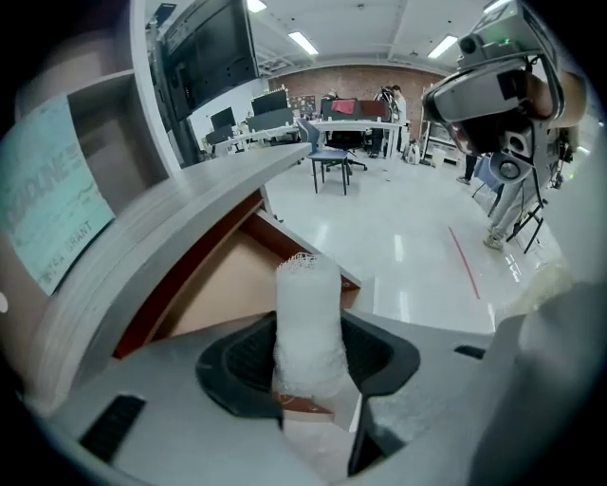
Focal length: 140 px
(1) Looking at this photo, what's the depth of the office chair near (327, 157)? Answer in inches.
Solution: approximately 52.7 in
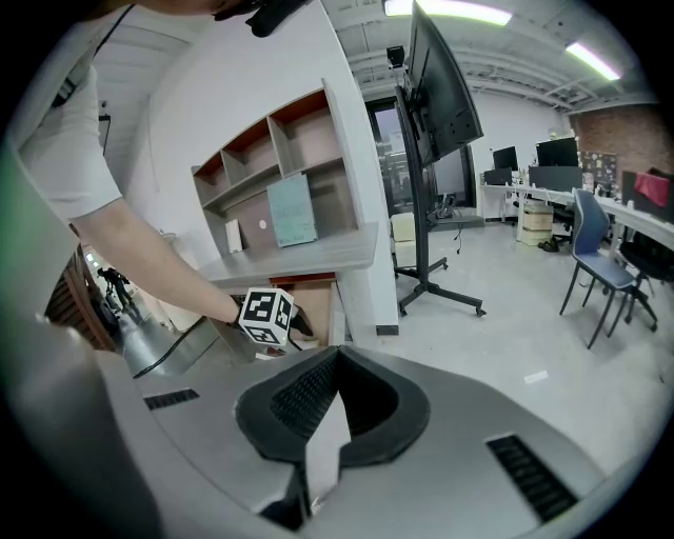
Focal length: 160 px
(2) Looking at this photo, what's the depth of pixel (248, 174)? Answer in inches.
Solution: approximately 28.7 in
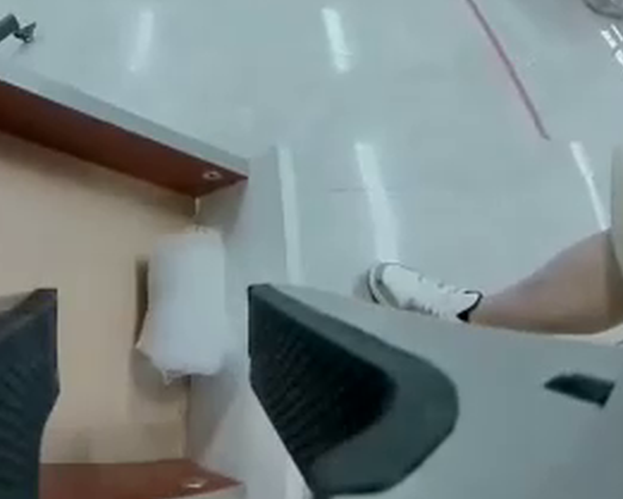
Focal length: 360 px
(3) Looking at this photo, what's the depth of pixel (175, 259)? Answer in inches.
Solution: approximately 8.5 in
